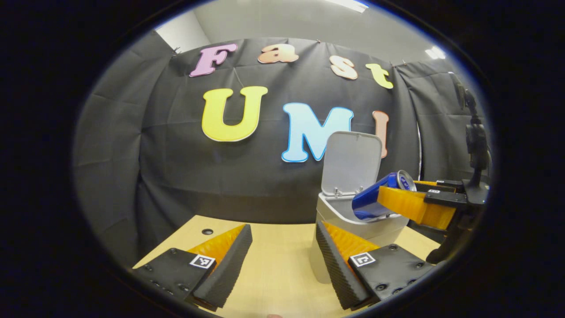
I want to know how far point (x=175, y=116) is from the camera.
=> From the viewpoint of this photo, point (x=175, y=116) is 59.1 cm away.
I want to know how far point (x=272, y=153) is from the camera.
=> From the viewpoint of this photo, point (x=272, y=153) is 67.8 cm away.
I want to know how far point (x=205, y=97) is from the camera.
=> From the viewpoint of this photo, point (x=205, y=97) is 60.4 cm away.
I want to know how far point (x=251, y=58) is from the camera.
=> From the viewpoint of this photo, point (x=251, y=58) is 61.3 cm away.
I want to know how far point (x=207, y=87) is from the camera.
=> From the viewpoint of this photo, point (x=207, y=87) is 60.3 cm away.
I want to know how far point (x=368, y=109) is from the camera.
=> From the viewpoint of this photo, point (x=368, y=109) is 70.4 cm away.
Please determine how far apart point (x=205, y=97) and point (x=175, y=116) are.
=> The distance separating point (x=205, y=97) and point (x=175, y=116) is roughly 22.2 cm.
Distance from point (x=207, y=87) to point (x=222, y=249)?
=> Going straight from point (x=222, y=249) to point (x=207, y=87) covers 84.7 cm.
